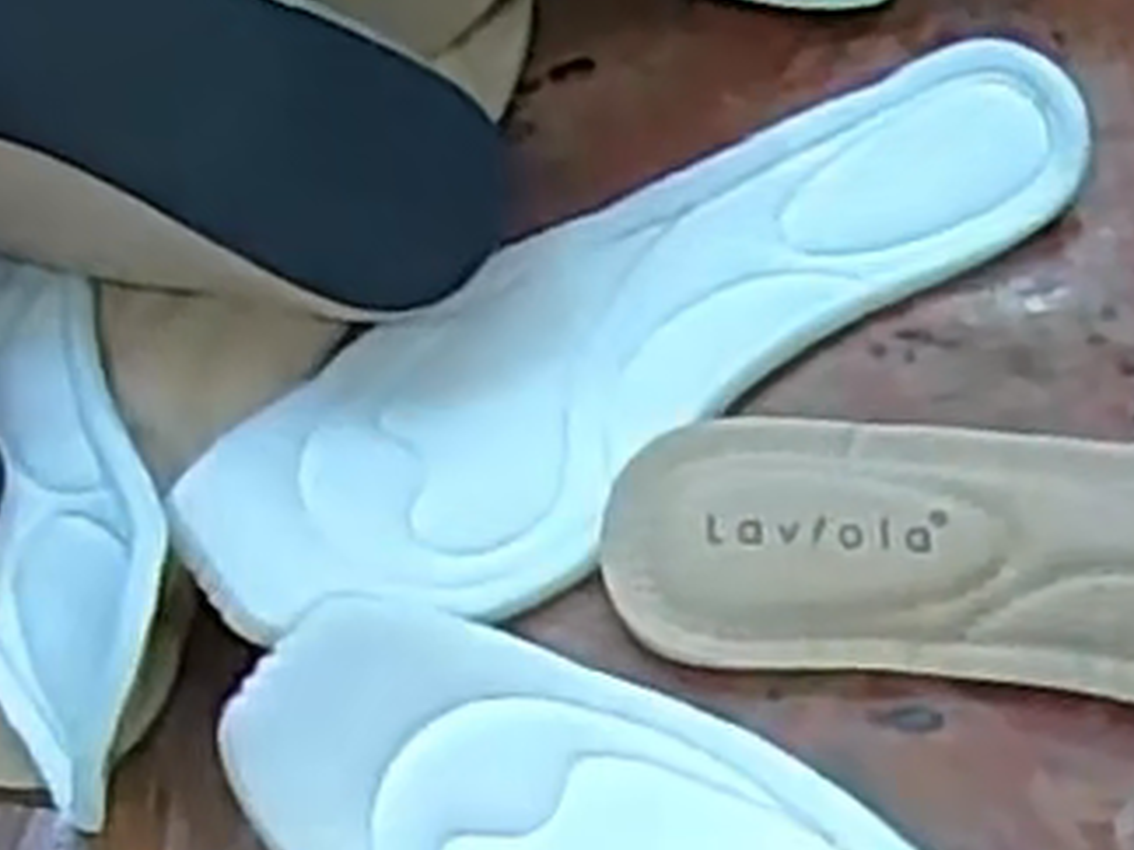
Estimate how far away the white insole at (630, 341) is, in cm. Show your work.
Edge pixels: (215, 610), (1080, 96)
Real span: about 22.1 cm
Apparent span = sqrt((1080 - 215)^2 + (610 - 96)^2) = 1006 px
Focal length: about 2010 px
Distance = focal length * real span / apparent span = 2010 * 22.1 / 1006 = 44.2 cm
